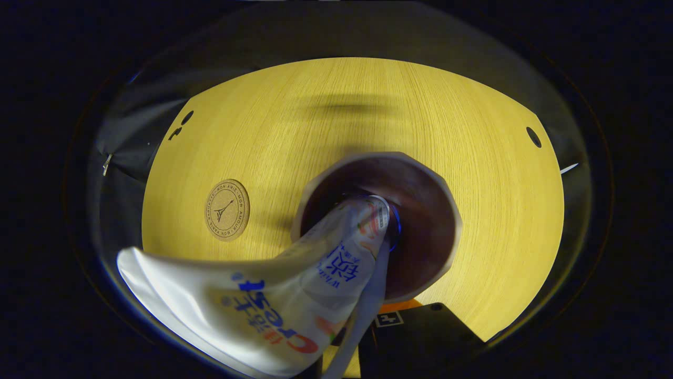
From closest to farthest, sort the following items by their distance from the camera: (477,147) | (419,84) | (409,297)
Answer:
(409,297) → (477,147) → (419,84)

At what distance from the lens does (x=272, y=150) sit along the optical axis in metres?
0.200

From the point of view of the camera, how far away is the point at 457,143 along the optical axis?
6.51 inches

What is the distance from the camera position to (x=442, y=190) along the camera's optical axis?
0.068 meters

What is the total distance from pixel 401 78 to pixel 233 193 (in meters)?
0.322

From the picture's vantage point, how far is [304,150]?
0.193 meters

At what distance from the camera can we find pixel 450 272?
139 millimetres

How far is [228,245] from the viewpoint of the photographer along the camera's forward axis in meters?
0.183

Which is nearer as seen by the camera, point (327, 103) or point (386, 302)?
point (386, 302)

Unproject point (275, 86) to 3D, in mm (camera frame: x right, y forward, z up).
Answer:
(-111, 231, 221)

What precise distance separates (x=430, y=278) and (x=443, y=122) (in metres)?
0.212

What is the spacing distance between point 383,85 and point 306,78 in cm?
13.2

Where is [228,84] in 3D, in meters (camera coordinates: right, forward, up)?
(-0.276, 0.270, 0.315)

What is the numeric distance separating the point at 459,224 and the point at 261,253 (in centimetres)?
19.5

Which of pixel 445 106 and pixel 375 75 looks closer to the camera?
pixel 445 106

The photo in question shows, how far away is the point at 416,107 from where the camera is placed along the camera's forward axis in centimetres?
18.2

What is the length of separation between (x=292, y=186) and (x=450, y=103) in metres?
0.263

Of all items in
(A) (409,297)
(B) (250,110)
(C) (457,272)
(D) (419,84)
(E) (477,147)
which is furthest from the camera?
(B) (250,110)

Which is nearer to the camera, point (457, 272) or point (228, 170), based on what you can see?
point (457, 272)

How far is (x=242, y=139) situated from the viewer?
0.699 ft

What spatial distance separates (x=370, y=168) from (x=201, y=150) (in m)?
0.315

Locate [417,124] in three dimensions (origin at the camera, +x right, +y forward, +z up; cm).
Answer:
(10.0, 17.8, 9.8)

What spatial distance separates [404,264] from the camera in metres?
0.094
